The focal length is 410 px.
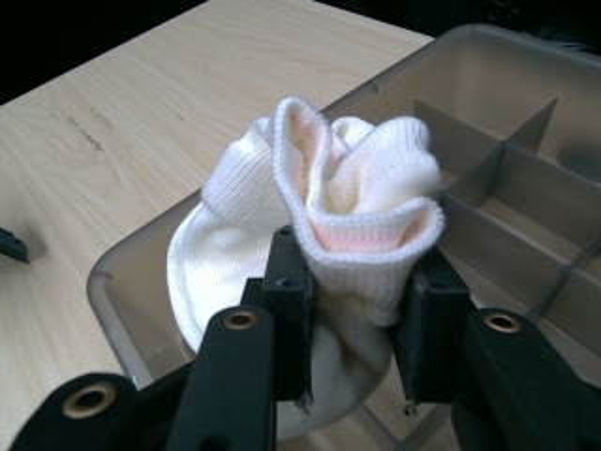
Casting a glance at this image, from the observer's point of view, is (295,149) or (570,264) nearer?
(295,149)

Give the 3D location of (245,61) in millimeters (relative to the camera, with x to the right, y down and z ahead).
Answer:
(-64, -190, 471)

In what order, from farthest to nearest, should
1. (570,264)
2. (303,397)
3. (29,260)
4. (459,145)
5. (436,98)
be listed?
(29,260) → (436,98) → (459,145) → (570,264) → (303,397)

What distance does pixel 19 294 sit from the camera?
0.31 meters

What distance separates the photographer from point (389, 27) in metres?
0.46

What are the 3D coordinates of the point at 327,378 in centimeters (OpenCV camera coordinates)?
(0.6, 3.3, 8.7)

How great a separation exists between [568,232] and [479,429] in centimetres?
23.7

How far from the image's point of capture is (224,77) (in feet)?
1.49

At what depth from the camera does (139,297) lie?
0.733 feet

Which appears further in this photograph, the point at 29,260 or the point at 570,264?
the point at 29,260

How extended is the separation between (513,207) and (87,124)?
423 mm

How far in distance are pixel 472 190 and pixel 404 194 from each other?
0.690 feet

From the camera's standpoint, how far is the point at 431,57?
0.28 m

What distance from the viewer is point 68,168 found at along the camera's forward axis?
401mm

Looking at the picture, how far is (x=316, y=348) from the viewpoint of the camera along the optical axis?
0.283 feet

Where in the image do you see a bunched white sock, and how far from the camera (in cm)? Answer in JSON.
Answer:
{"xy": [323, 215], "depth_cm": 7.8}

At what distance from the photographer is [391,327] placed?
89 millimetres

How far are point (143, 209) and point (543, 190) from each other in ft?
0.98
